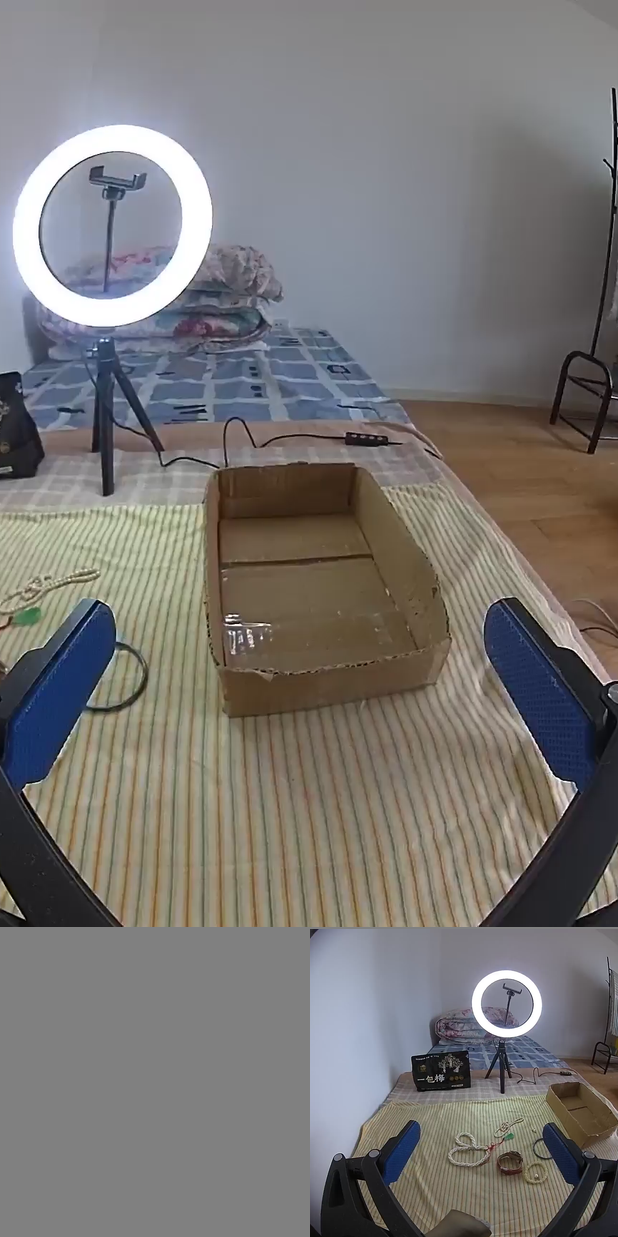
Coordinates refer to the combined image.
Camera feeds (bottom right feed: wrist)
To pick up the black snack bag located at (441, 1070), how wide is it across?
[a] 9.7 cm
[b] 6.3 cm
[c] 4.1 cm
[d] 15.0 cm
d

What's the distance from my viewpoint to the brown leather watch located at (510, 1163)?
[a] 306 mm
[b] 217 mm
a

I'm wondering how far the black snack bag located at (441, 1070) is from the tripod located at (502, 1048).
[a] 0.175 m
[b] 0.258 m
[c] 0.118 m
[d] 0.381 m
b

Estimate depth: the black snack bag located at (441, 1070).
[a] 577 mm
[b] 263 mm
a

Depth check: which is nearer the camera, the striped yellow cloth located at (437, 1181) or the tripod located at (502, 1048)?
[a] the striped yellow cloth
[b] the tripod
a

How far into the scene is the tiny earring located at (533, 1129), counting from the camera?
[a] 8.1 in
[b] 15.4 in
b

